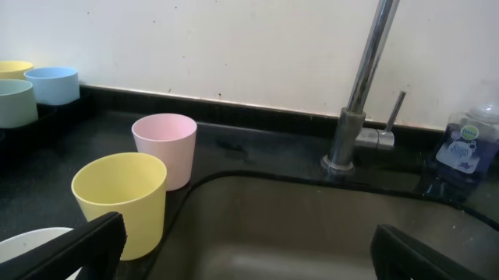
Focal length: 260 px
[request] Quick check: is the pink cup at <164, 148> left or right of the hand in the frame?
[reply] left
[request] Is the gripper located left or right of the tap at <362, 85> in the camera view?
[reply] left
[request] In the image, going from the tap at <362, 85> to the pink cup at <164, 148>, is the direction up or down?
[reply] down
